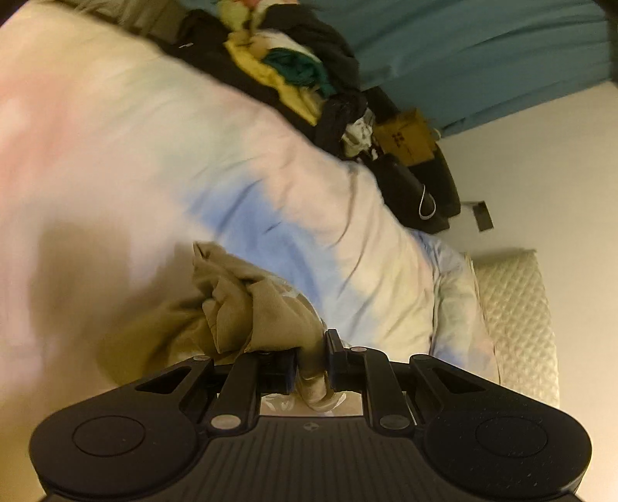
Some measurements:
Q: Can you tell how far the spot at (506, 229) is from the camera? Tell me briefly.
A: The camera is 128.6 cm from the spot at (506, 229).
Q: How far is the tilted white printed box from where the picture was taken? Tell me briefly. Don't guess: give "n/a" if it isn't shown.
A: n/a
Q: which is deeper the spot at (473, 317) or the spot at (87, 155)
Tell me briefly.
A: The spot at (473, 317).
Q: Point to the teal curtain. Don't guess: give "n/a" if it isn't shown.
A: (483, 50)
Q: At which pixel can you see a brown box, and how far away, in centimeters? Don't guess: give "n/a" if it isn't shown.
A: (406, 135), 136.4 cm
